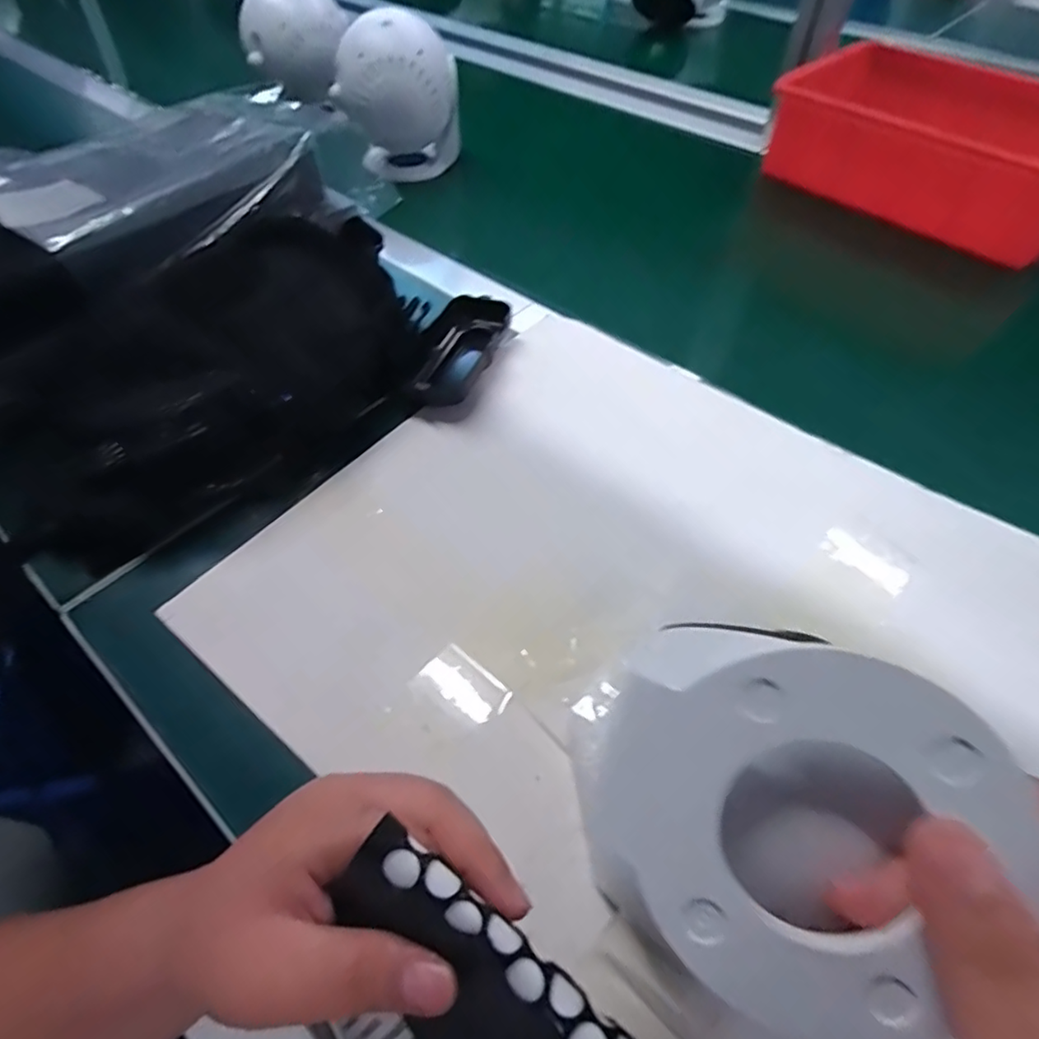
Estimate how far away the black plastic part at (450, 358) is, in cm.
42.9
